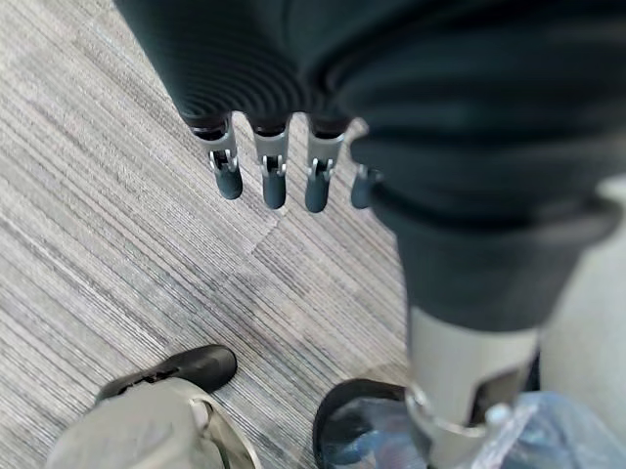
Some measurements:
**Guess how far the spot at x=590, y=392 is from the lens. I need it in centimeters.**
39.3cm.

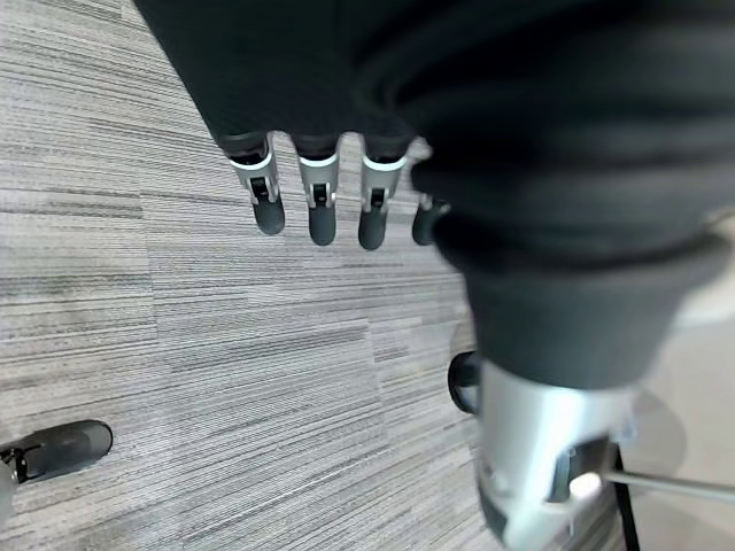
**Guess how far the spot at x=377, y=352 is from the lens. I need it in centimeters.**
79.1cm.

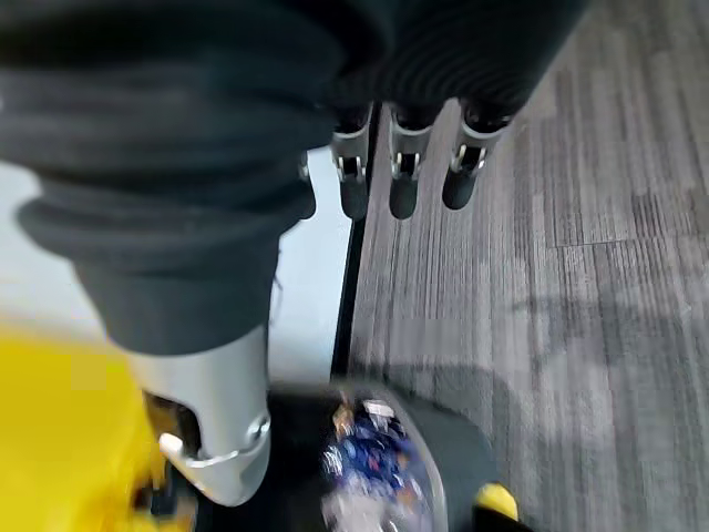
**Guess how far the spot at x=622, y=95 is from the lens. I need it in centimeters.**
64.6cm.

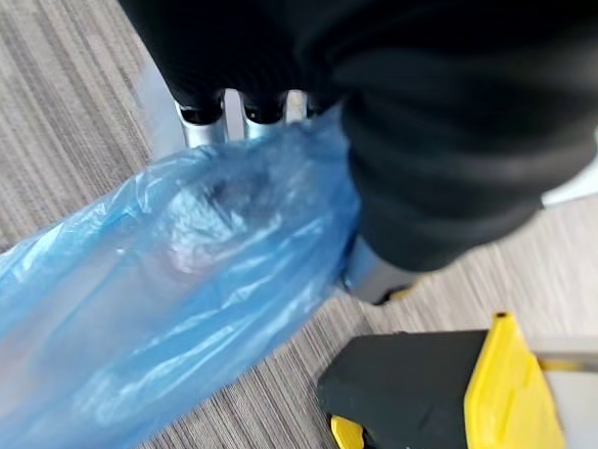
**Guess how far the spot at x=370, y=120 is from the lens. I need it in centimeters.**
6.7cm.

